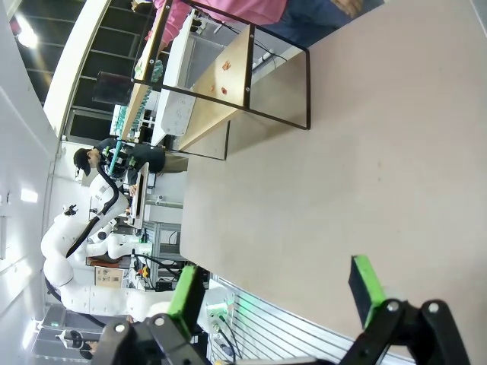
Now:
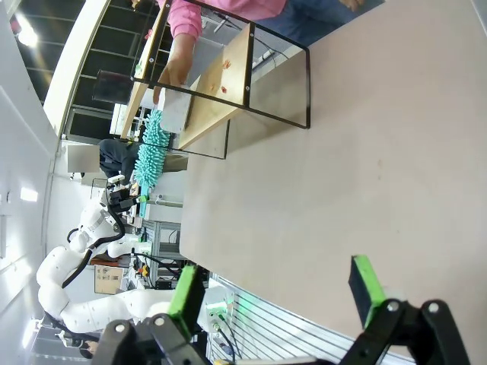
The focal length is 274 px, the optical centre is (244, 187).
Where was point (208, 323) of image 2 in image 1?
[208, 324]
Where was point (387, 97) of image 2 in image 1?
[387, 98]
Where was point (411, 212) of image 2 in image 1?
[411, 213]
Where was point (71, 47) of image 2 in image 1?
[71, 48]
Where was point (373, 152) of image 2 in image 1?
[373, 153]
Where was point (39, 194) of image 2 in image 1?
[39, 195]
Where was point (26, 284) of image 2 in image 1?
[26, 285]
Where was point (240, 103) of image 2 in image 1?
[241, 104]
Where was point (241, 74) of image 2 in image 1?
[241, 76]
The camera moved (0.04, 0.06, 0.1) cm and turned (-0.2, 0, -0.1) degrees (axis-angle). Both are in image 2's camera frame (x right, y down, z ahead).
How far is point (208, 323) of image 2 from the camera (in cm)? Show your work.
In image 1: (208, 324)
Lens distortion: too large to triangulate
Estimated depth: about 99.0 cm
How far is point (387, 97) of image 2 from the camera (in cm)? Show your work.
In image 1: (387, 98)
Lens distortion: too large to triangulate
Estimated depth: about 39.0 cm
